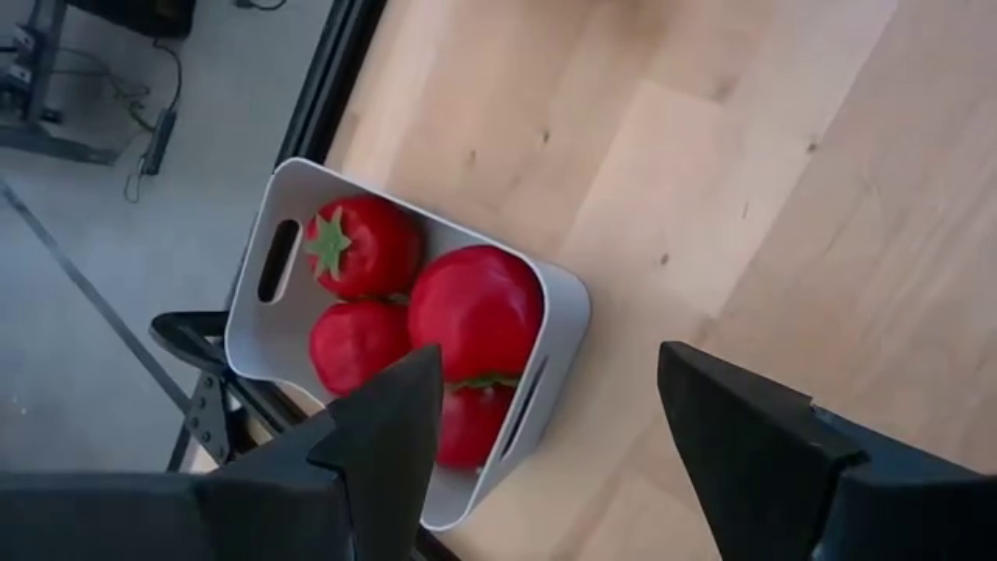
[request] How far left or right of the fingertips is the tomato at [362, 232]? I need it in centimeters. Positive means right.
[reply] -9.1
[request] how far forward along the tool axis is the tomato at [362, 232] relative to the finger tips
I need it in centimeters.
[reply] 18.5
